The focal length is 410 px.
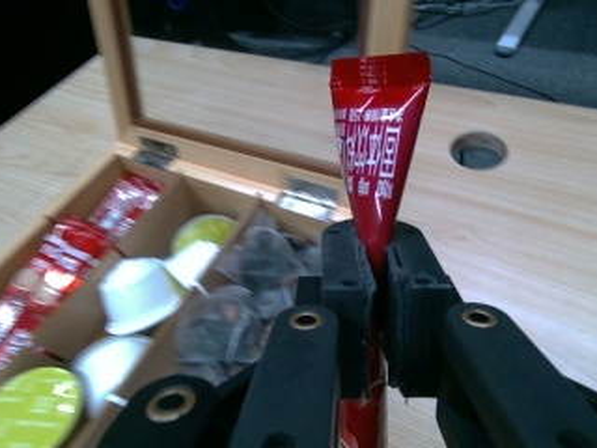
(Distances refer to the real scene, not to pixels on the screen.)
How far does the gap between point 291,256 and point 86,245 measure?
14.3 cm

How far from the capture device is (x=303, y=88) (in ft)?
1.514

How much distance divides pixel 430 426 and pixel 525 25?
1738mm

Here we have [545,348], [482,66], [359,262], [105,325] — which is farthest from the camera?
[482,66]

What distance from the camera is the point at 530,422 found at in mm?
47

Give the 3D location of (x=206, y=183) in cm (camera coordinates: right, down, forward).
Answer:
(-6.4, -2.8, 29.0)

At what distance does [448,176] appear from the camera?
0.340 meters

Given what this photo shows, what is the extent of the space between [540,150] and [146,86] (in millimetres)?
459

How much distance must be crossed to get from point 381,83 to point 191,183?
23.5 cm

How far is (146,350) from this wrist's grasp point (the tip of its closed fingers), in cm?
15.7

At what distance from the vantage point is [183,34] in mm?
1628

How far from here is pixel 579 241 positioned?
277 mm

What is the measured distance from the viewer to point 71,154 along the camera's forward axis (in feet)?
1.547

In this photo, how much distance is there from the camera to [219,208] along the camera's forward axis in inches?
11.98

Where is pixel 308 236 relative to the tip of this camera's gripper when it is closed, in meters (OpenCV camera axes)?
(-0.012, -0.001, 0.156)

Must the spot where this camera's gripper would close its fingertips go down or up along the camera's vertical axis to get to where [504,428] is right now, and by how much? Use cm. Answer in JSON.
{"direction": "down", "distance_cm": 1.7}

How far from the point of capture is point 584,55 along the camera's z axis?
1.362 meters

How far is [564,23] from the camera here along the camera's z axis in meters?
1.498

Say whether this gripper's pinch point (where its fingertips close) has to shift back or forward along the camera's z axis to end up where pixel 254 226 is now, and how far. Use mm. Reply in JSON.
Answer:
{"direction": "forward", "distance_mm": 141}

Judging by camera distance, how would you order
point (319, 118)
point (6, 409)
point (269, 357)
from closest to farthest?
point (269, 357)
point (6, 409)
point (319, 118)

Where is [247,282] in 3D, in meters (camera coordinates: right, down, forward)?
(-0.029, 0.034, 0.236)

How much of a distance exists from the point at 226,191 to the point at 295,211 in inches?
2.20

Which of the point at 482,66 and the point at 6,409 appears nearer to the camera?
the point at 6,409

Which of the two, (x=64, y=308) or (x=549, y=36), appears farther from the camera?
(x=549, y=36)

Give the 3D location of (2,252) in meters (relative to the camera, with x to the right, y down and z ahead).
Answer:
(-0.197, 0.019, 0.288)

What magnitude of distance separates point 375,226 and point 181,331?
0.539 feet
